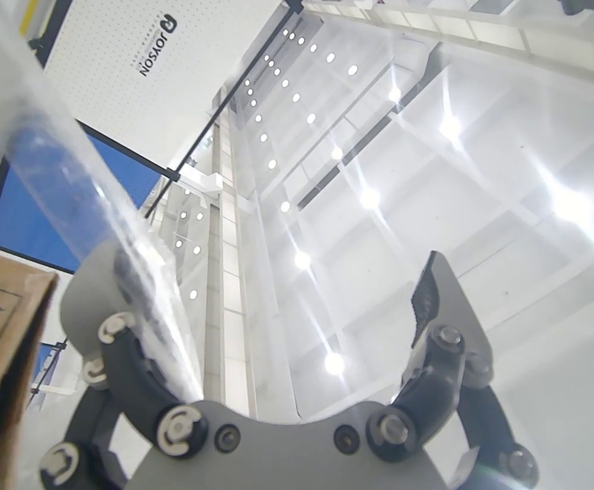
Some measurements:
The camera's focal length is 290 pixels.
Question: Checking: how far is the surface at (159,36) from my camera right now? (in m) Roughly is fine.
Answer: 1.6 meters

Question: Measure the straight-line distance from the surface at (135,176) to the surface at (146,44). (in m) Roughly is fine.
Answer: 1.0 meters

Question: which one is more distant the surface at (0,215) or the surface at (146,44)
Answer: The surface at (0,215)

Question: How much is the distance from the surface at (115,6) to the surface at (112,166)? (in m) Roughly is fine.
Answer: 1.1 meters

Question: What's the camera's distance to the surface at (135,176)? (in m) Roughly is fine.
Answer: 2.2 meters

Question: Depth to the surface at (135,32), please. (in m) Roughly is fine.
Answer: 1.6 meters

Question: Please tell me the depth of the surface at (112,166) as seen from the camera. (in m) Roughly is fine.
Answer: 2.1 meters

